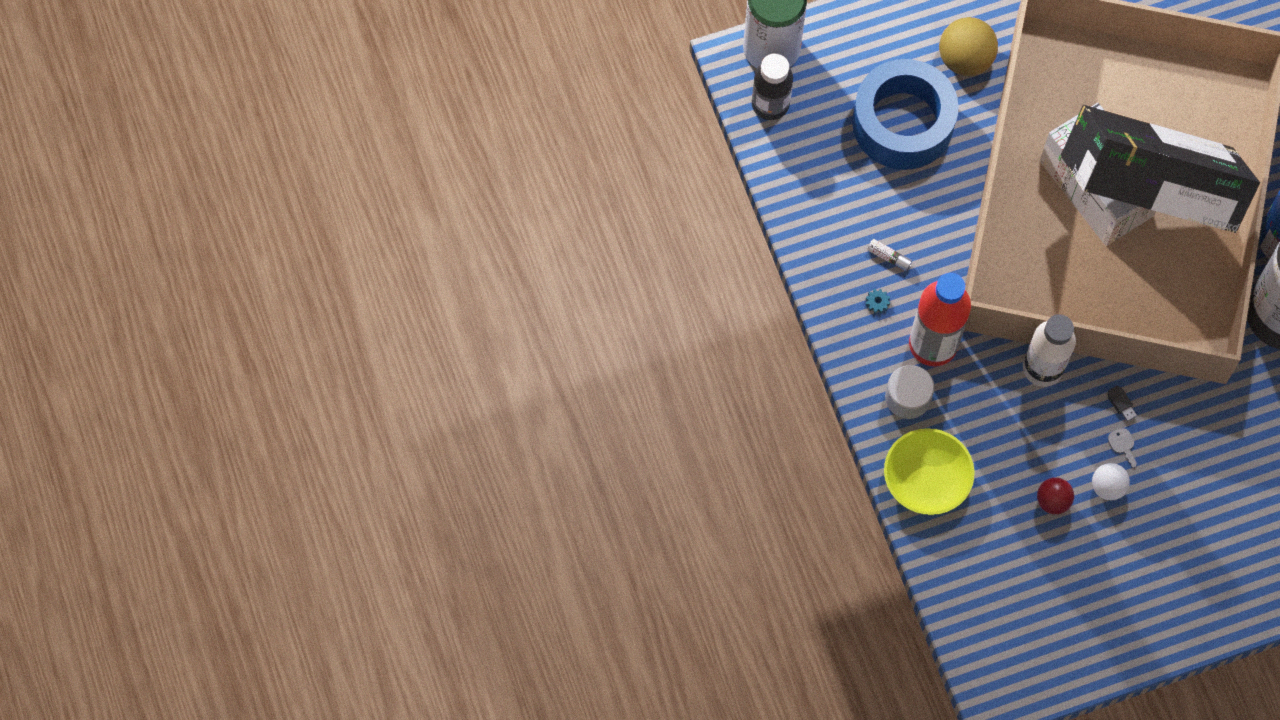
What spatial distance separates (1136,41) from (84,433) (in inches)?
60.73

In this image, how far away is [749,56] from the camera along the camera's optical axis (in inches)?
126.71

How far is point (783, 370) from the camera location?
154.12 inches

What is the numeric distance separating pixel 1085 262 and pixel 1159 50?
0.281m

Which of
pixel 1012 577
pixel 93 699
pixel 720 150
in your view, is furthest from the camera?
pixel 720 150

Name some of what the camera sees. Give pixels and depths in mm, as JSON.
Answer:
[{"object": "cylinder", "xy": [909, 391], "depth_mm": 3061}, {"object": "plug", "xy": [1121, 402], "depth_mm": 3086}]

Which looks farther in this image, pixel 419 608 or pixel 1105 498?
pixel 419 608

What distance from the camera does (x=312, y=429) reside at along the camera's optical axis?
387.8cm

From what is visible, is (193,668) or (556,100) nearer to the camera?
(193,668)

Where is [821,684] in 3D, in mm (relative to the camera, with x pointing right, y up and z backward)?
(241, -431, -3760)

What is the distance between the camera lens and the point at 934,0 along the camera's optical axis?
10.716 ft

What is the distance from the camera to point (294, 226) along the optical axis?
398.3cm

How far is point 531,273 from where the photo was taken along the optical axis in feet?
12.997

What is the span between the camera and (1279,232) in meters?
3.089

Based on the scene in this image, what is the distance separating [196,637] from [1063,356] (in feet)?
4.398

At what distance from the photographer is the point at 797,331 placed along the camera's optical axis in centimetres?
393.5

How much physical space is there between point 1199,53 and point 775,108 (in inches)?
19.58

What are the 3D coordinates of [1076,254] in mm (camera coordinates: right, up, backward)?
(487, 118, -3154)
